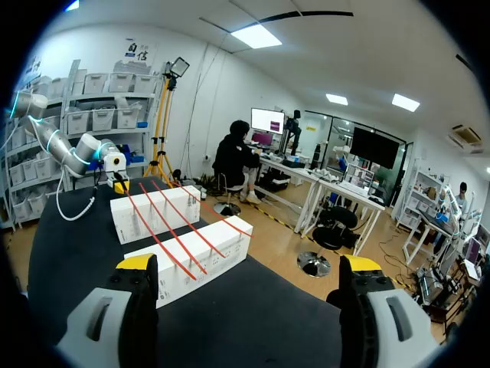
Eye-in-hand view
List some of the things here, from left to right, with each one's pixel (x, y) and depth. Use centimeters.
- white rectangular box: [129, 228]; 33.3 cm
- white plastic bin: [143, 83]; 127.3 cm
- white rectangular box: [174, 283]; 22.8 cm
- computer monitor: [270, 121]; 236.2 cm
- white desk: [303, 175]; 174.4 cm
- black monitor: [380, 149]; 139.6 cm

